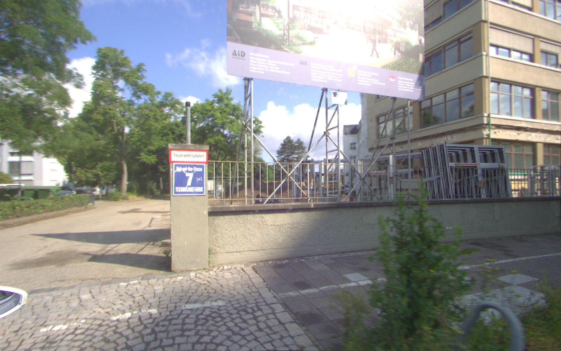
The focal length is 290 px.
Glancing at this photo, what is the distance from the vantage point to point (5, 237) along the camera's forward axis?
26.0 feet

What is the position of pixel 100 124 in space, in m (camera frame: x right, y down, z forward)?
(-18.02, -5.37, 28.61)

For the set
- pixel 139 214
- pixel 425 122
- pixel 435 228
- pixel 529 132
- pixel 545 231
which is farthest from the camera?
pixel 425 122

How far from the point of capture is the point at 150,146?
33.5m

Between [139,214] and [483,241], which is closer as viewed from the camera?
[483,241]

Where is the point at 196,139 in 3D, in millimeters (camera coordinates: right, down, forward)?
(-9965, -4697, 33893)

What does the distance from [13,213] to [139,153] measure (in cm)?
2065

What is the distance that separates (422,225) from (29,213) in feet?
51.7

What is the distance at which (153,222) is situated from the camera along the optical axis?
12.4m

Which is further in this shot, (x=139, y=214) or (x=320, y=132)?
(x=139, y=214)

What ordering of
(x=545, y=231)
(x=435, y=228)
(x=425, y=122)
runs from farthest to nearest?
(x=425, y=122), (x=545, y=231), (x=435, y=228)

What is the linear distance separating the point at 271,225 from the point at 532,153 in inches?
1031

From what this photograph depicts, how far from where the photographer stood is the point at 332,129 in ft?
21.2

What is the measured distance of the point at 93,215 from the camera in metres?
14.8

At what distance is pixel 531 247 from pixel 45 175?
63260mm

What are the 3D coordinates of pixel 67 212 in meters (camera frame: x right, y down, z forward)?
(-11.61, 1.67, 15.65)

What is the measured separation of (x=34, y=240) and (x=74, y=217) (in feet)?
22.4

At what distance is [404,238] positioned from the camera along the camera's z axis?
20.9 ft

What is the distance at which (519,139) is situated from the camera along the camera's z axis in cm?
2144

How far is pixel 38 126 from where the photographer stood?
16.3m

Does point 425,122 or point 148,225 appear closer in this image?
point 148,225

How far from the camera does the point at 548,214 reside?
26.5 ft

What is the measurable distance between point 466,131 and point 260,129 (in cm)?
1905
